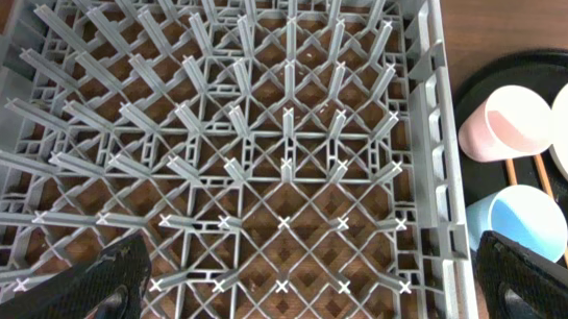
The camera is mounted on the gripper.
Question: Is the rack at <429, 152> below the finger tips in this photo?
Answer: No.

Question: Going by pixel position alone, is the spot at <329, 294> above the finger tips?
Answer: No.

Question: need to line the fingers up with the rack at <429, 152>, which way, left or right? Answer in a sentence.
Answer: To line up with the rack at <429, 152>, the gripper must shift right.

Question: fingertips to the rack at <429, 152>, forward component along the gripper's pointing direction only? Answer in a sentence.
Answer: The forward distance from the fingertips along the gripper's pointing direction to the rack at <429, 152> is 24.9 cm.

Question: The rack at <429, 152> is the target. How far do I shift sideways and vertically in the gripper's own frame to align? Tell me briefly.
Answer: Shift 12.4 cm right and 10.9 cm down.

